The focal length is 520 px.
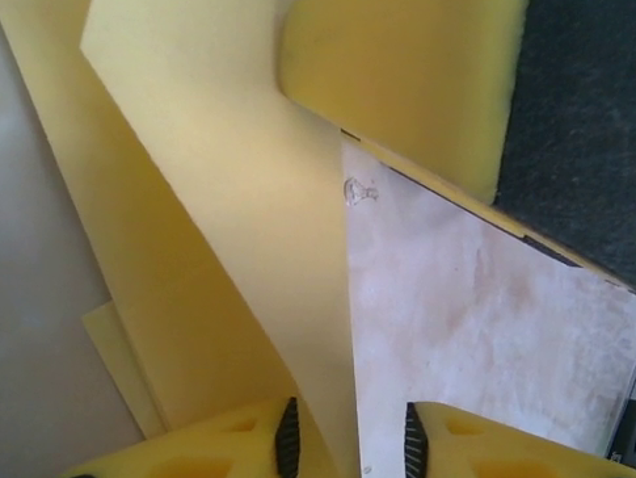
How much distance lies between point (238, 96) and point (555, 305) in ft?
0.732

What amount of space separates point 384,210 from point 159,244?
2.89 inches

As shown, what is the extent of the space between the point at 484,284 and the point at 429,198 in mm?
49

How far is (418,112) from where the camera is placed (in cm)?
6.0

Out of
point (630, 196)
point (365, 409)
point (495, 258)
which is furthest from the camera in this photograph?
point (495, 258)

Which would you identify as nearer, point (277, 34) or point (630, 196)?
point (630, 196)

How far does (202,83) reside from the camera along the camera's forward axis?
0.230 ft

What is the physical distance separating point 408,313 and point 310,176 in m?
0.075

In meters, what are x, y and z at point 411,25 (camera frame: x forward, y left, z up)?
(0.060, -0.011, 0.025)

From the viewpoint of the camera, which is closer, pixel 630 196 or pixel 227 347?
pixel 630 196

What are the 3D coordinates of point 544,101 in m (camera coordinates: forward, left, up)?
(0.054, -0.024, 0.015)

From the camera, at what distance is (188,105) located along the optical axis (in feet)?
0.228

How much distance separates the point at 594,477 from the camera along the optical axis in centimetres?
6.2

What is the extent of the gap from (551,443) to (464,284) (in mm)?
103

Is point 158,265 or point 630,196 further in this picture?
point 158,265

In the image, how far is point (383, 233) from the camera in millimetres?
137

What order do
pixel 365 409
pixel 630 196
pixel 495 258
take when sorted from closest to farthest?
pixel 630 196 → pixel 365 409 → pixel 495 258

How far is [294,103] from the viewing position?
0.080 metres

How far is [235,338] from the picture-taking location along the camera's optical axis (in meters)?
0.086

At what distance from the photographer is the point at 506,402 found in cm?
20.0

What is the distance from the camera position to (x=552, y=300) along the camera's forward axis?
0.802 ft

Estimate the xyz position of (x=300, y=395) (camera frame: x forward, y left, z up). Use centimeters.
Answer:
(9.1, 0.3, -2.8)

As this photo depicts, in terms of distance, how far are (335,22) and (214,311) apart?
47mm
